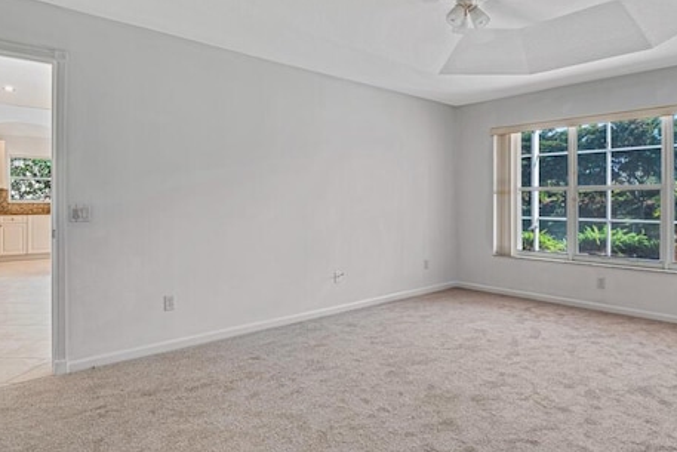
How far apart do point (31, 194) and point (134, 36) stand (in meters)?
8.05

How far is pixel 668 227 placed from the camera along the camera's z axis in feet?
14.1

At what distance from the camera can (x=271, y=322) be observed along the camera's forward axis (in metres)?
4.46

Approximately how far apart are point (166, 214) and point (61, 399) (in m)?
1.41

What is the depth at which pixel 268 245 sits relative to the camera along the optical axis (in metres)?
4.43

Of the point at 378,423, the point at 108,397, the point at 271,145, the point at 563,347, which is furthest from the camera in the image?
the point at 271,145

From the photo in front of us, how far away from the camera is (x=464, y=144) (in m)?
6.04

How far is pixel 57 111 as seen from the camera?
132 inches

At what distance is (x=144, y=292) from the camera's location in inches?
148

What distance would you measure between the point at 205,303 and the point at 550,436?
9.26ft

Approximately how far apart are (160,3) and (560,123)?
420cm

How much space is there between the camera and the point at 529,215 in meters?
5.56

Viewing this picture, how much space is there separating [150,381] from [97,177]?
4.90ft

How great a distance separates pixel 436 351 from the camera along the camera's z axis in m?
3.66

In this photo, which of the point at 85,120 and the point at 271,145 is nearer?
the point at 85,120

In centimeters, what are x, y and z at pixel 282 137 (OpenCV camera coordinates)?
(-53, -87, 447)

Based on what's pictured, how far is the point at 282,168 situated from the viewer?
4486 millimetres

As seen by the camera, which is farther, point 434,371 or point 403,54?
point 403,54

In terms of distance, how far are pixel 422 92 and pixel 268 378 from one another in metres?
3.75

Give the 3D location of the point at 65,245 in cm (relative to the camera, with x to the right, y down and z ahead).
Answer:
(-187, 12, 342)

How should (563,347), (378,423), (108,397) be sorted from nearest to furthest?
(378,423) < (108,397) < (563,347)

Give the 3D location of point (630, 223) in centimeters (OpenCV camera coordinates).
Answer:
(312, -3, 463)
